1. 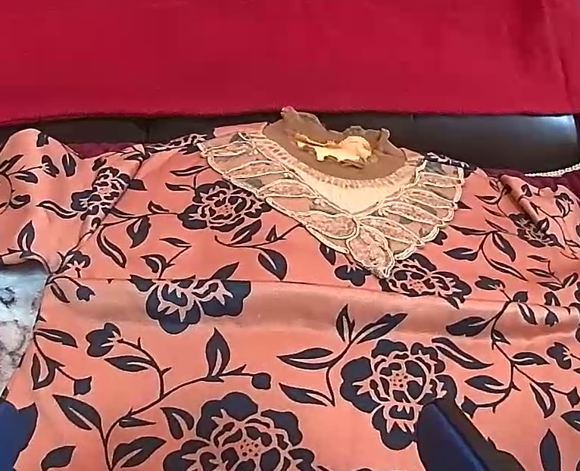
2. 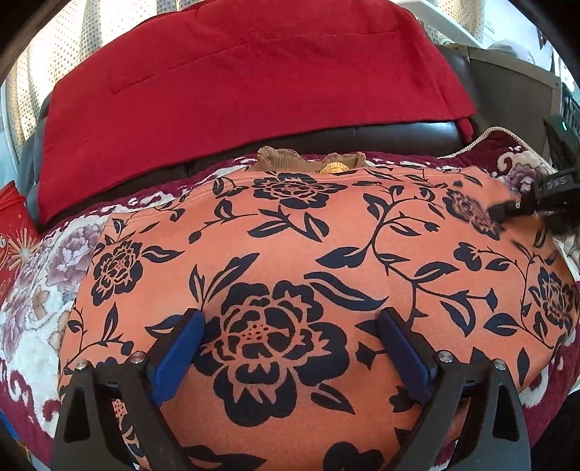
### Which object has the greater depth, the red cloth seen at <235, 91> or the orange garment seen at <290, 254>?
the red cloth

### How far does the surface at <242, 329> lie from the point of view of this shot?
approx. 8.6 centimeters

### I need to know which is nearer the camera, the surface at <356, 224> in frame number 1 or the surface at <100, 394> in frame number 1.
the surface at <100, 394> in frame number 1

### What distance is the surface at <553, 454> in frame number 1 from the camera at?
approx. 23.3 centimeters

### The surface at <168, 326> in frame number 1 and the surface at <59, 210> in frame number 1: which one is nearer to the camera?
the surface at <168, 326> in frame number 1

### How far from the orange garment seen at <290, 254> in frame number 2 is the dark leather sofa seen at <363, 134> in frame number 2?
approx. 33.6 centimeters

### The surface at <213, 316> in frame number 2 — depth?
approx. 9.3 centimeters

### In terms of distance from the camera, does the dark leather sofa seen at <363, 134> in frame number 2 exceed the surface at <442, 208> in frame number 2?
yes

